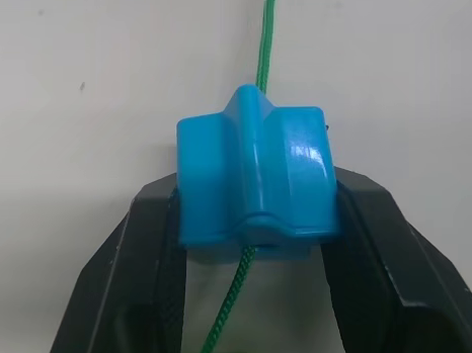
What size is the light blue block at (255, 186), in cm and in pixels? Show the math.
Actual span ≈ 3.8 cm
Endpoints: (249, 85), (260, 256)
Span in the image = √((260 − 249)² + (256 − 85)²) = 171 px
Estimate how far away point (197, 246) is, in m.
0.081
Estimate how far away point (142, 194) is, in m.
0.080
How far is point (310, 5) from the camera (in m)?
0.127
